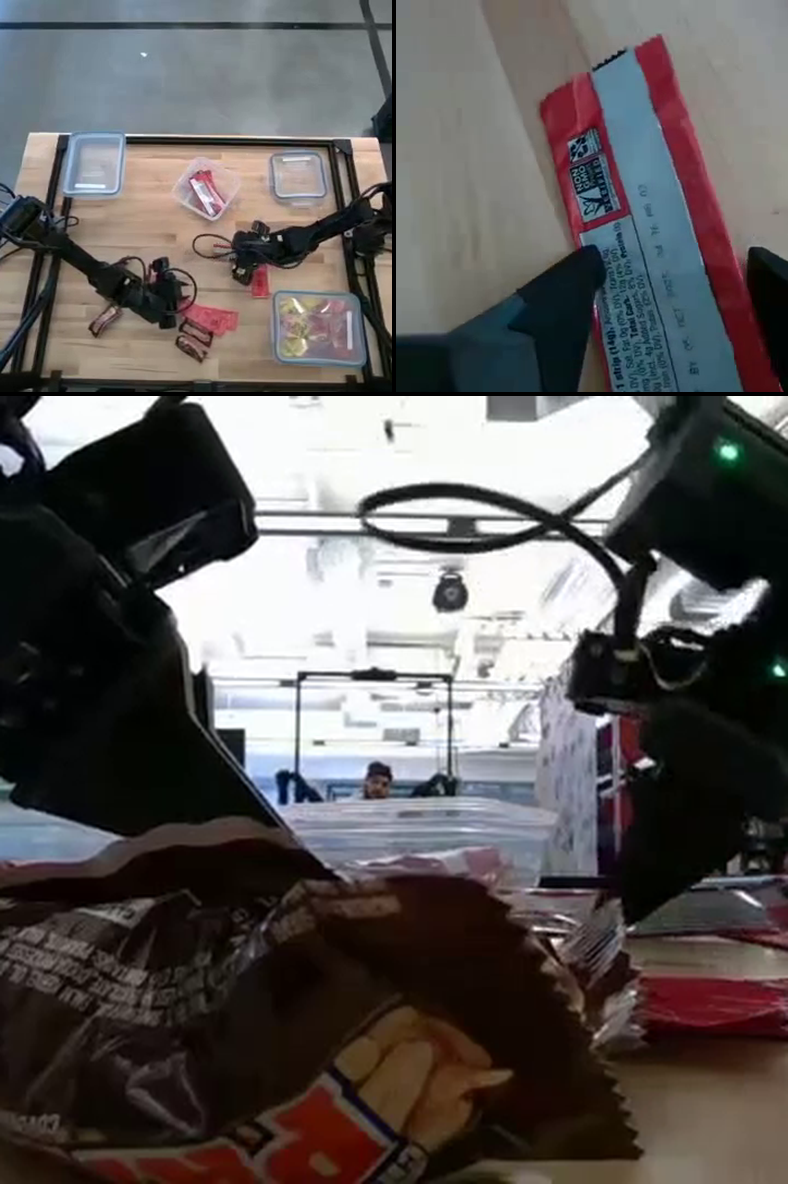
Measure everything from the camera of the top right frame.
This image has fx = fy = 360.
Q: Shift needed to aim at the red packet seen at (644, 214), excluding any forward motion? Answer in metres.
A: left 0.010m, up 0.018m
